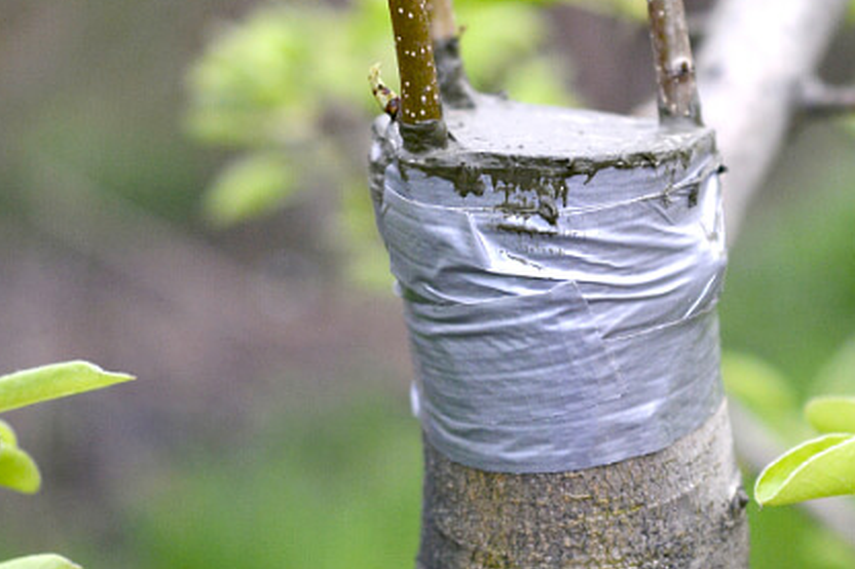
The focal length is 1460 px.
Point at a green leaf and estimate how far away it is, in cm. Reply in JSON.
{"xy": [23, 391], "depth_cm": 32.8}
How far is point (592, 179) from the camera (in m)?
0.32
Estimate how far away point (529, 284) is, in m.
0.33
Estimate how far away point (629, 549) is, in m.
0.34
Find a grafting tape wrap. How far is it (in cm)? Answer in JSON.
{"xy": [558, 292], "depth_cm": 32.7}
